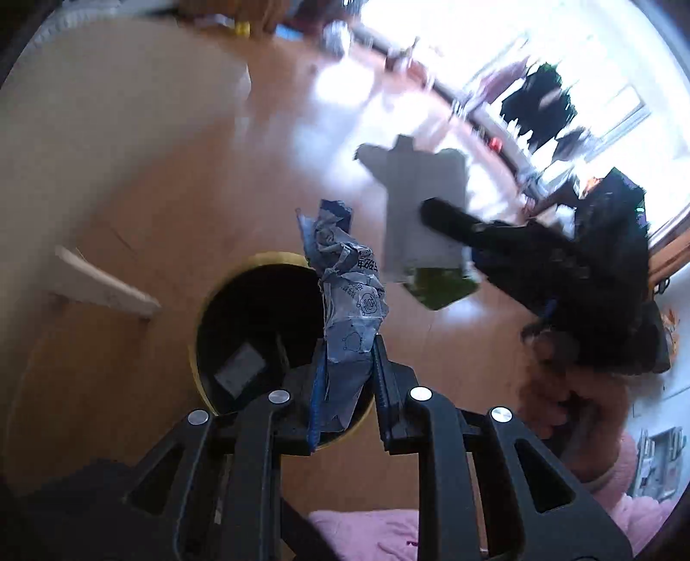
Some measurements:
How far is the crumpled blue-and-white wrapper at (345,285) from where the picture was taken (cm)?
12.5
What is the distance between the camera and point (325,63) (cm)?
130.5
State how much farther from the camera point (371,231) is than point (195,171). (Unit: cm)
26.5
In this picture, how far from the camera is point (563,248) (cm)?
9.6
